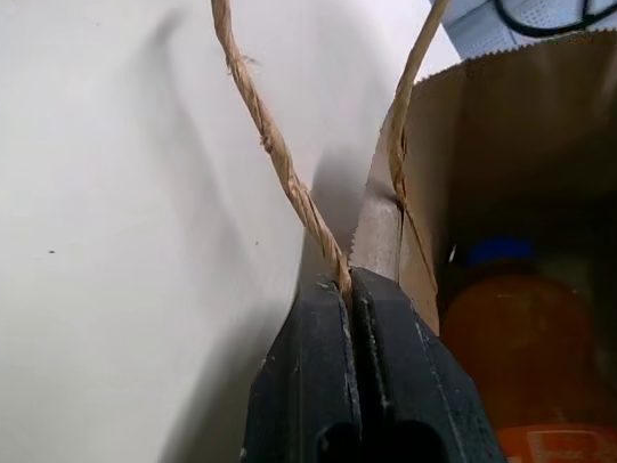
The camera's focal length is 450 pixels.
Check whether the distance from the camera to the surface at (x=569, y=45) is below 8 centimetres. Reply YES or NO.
NO
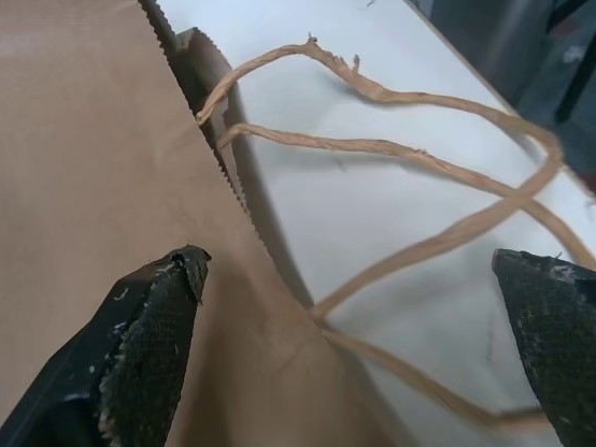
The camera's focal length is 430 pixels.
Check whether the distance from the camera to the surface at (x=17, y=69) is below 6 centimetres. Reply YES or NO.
NO
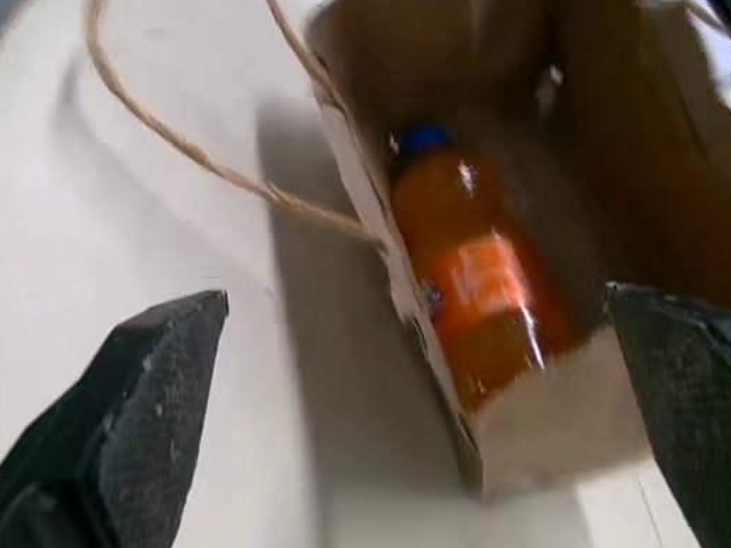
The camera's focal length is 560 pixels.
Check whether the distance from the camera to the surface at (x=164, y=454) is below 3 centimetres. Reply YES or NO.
NO
